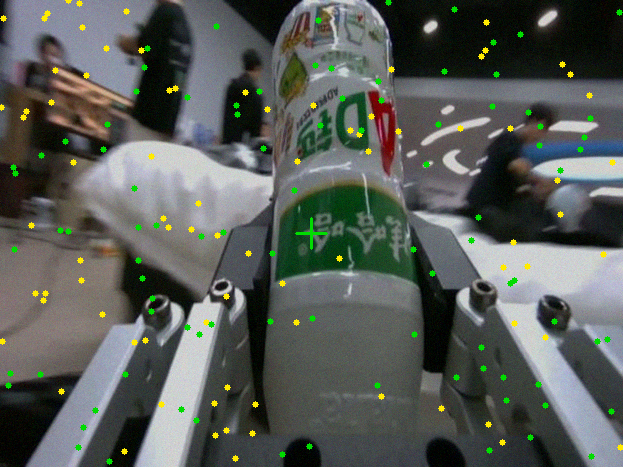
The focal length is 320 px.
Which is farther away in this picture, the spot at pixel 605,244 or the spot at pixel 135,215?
spot at pixel 135,215

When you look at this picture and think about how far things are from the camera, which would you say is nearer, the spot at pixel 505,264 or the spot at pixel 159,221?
spot at pixel 505,264

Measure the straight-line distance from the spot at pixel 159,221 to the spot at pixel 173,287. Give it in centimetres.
12.4

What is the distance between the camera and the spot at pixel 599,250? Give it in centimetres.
33.6

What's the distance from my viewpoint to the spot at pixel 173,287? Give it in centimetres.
76.0

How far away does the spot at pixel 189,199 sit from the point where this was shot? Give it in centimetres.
70.9

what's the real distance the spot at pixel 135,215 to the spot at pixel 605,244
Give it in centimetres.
91.2

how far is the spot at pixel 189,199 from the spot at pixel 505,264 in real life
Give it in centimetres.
61.7

